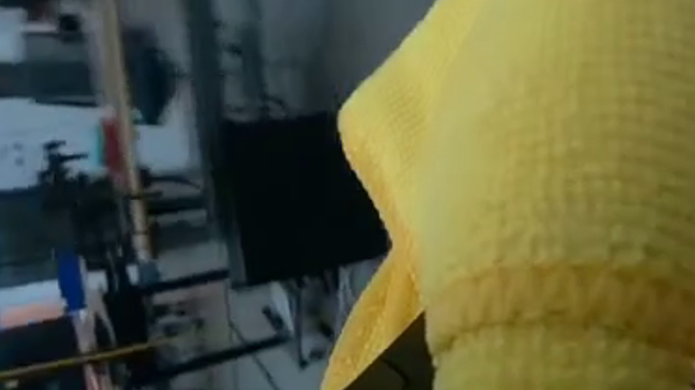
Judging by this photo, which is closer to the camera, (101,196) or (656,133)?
(656,133)

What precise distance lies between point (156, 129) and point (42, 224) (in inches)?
30.44

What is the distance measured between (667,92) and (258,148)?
2044 mm

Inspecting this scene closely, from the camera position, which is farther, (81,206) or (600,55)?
(81,206)

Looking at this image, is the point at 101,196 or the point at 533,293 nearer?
the point at 533,293

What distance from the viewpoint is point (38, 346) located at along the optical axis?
2757 millimetres

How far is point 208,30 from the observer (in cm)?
254.4

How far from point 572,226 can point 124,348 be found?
2847mm

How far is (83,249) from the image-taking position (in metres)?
2.93

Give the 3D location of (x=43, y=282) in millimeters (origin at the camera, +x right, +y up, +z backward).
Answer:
(-1358, -404, -3000)

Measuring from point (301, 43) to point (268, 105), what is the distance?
38.5 centimetres

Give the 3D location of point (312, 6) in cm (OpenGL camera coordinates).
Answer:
(-12.4, 73.7, -244.4)

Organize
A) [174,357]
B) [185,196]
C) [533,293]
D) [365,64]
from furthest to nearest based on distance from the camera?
[174,357]
[185,196]
[365,64]
[533,293]

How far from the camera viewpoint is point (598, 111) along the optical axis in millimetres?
62

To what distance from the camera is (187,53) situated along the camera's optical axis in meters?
2.59

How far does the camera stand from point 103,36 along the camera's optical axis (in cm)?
235.6

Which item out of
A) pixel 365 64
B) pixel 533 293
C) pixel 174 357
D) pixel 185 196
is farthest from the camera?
pixel 174 357

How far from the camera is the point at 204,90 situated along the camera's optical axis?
255.3cm

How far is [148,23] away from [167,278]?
105.6 cm

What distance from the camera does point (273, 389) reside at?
3.40m

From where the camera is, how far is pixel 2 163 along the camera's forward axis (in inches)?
118.46

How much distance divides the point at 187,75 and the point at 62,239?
962mm

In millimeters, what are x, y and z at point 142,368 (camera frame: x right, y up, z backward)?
(-855, -744, -2732)
